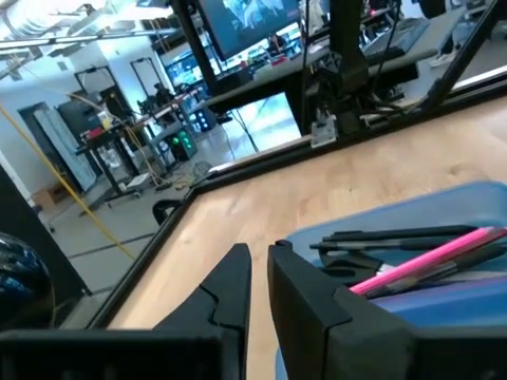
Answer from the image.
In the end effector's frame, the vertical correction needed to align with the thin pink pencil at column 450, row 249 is 9.3 centimetres down.
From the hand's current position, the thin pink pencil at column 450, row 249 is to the right.
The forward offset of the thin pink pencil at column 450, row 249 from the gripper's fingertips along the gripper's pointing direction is 16.9 centimetres.
